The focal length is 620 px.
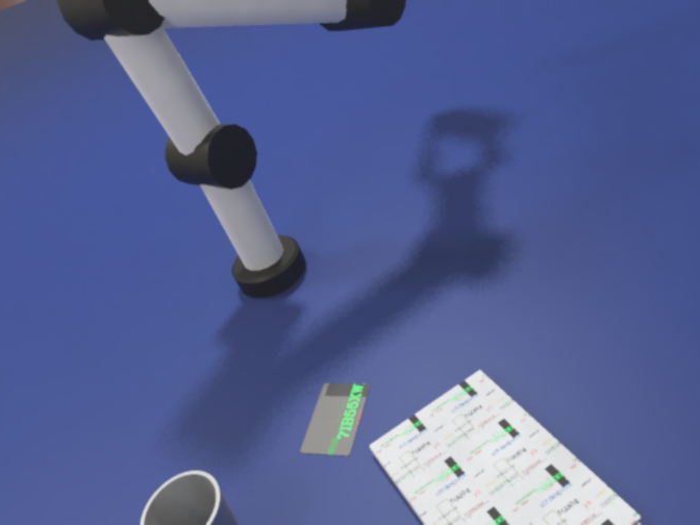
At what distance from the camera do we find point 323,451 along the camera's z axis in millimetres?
603

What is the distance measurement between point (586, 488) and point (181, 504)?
1.107 ft

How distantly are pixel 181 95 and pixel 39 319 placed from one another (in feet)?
1.690

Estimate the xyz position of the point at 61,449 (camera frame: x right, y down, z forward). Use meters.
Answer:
(-0.341, 0.221, 0.724)

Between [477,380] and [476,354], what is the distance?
4.6 centimetres

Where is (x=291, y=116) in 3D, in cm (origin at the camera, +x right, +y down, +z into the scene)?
(-12.2, -30.3, 127.3)

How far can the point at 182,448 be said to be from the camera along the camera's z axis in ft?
2.182

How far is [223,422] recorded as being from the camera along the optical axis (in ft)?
2.216

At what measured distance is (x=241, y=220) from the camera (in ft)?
2.517

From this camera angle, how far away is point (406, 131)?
3.468 feet

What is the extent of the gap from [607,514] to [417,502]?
147 millimetres

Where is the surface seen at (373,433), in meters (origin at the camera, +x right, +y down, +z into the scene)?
(0.023, 0.167, 0.601)

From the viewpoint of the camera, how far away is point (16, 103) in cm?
216.7

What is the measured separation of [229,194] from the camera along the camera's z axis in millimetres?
744

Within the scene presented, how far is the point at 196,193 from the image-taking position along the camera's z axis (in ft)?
3.735

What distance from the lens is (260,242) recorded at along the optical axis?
0.793 metres

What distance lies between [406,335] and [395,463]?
168mm

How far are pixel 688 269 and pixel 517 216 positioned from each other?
212 mm
